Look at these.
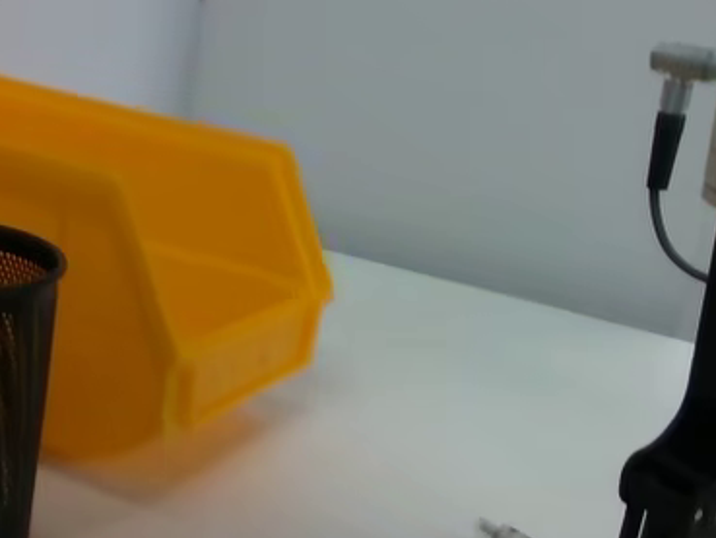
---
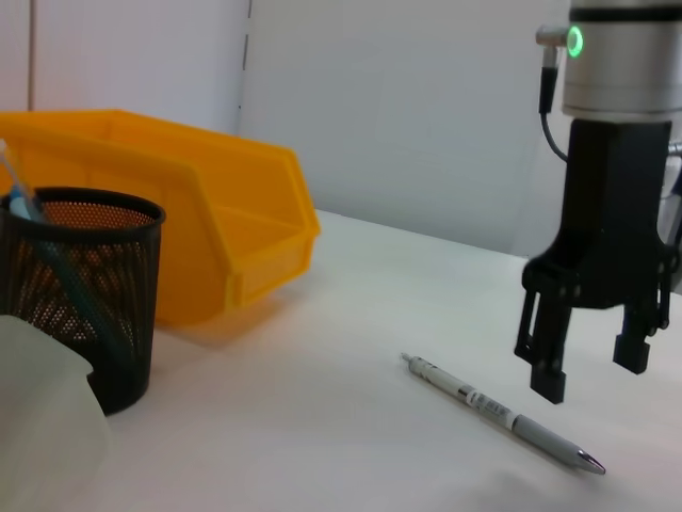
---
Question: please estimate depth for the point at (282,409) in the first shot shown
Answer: 0.554 m

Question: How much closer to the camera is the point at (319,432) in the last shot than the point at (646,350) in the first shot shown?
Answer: 0.398 m

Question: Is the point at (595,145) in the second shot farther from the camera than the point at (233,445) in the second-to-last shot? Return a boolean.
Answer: False

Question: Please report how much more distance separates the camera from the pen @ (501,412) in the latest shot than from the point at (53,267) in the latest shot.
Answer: 0.087 m

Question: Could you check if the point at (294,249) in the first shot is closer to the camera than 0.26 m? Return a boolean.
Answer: False

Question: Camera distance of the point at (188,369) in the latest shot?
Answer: 0.406 m

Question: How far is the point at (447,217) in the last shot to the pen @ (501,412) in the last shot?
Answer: 0.479 m

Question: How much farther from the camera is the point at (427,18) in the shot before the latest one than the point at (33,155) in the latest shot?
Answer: 0.399 m

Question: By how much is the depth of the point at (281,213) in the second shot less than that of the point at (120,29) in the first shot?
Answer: 0.262 m

